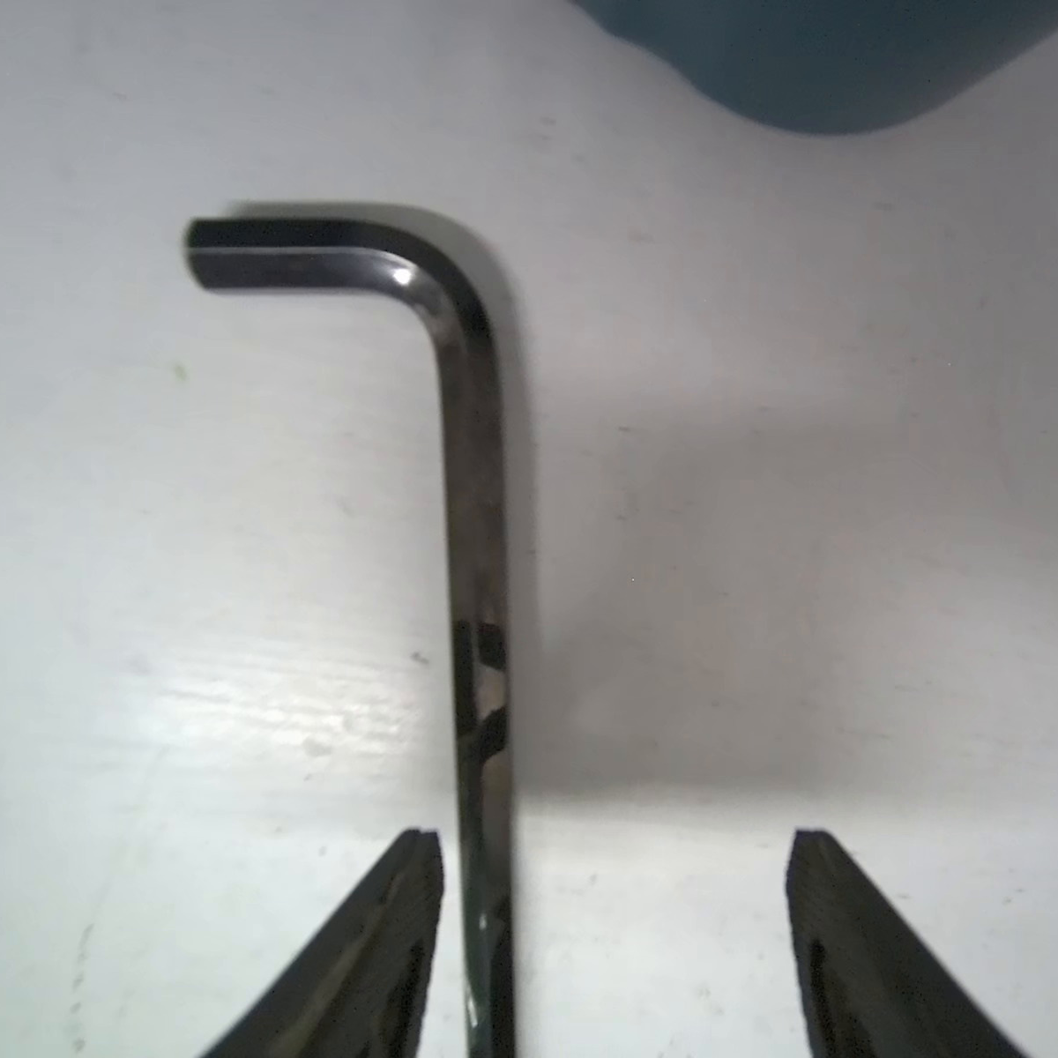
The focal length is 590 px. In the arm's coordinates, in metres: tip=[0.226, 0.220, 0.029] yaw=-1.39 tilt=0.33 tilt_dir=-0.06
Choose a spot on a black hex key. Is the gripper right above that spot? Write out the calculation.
Black hex key: pixel (477, 504)
Going straight down, the gripper lands at: (593, 772)
Offset right in the image ≈ -0.021 m
Offset up in the image ≈ 0.052 m
Image right, in the arm's axes = (cos(yaw), sin(yaw)) = (cos(-1.39), sin(-1.39)) = (0.180, -0.984)
Image up, in the arm's axes = (-sin(yaw), cos(yaw)) = (0.984, 0.180)
Move = offset right × image right + offset up × image up = -0.021 × (0.180, -0.984) + 0.052 × (0.984, 0.180) = (0.047, 0.030) m
New position = tip + move = (0.226, 0.220) + (0.047, 0.030) = (0.273, 0.250) m
Distance to move = √(0.047² + 0.030²) = 0.056 m
Lined up (within 0.02 m)? 0.056 ≥ 0.02, so no
